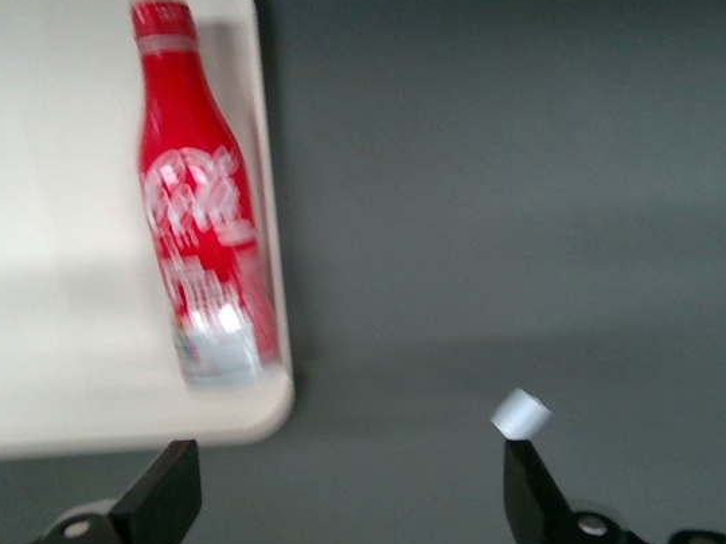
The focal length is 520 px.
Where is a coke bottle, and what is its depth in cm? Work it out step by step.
Location: (194, 183)
Edges: (142, 199), (248, 178)
Size in pixels = √((248 − 142)² + (199 − 178)²) = 108 px
Physical size ≈ 5.1 cm
Depth = focal length × physical size ÷ size in pixels = 520 × 5.1 ÷ 108 = 24.6 cm
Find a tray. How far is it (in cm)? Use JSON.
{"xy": [59, 364], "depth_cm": 29.8}
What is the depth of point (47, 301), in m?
0.292
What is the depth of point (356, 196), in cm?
28.8
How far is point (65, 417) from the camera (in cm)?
30.4
